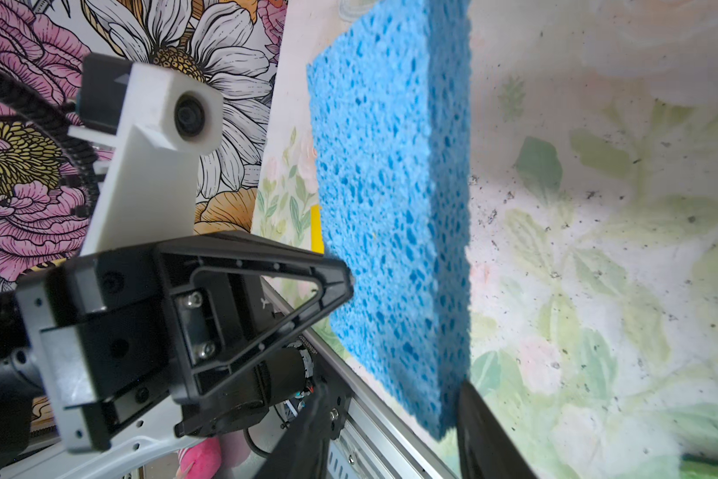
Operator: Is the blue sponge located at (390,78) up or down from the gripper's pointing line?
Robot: Up.
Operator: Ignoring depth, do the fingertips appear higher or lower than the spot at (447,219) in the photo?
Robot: Lower.
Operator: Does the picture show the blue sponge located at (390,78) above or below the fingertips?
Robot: Above.
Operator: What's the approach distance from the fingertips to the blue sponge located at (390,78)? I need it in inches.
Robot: 1.0 in.
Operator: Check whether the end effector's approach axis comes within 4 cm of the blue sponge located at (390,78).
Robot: No.
